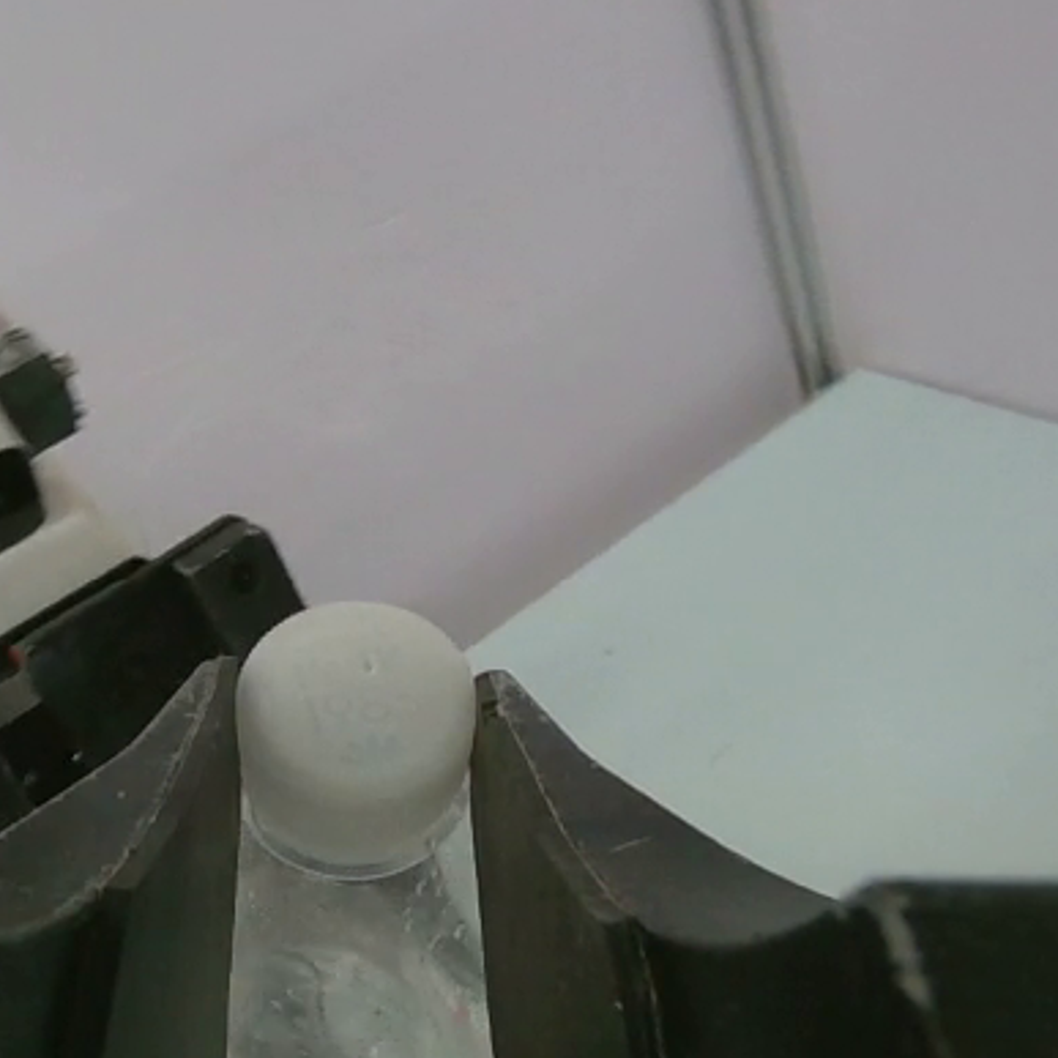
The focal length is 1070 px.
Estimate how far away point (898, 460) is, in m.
0.865
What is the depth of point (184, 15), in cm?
69.3
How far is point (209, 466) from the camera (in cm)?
82.0
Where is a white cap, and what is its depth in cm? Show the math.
Position in the image: (354, 693)
Edge pixels: (356, 605), (356, 870)
Apparent size = 870 - 605 = 265 px
True size ≈ 3.6 cm
Distance from the camera = focal length · true size / apparent size = 1070 · 3.6 / 265 = 14.5 cm
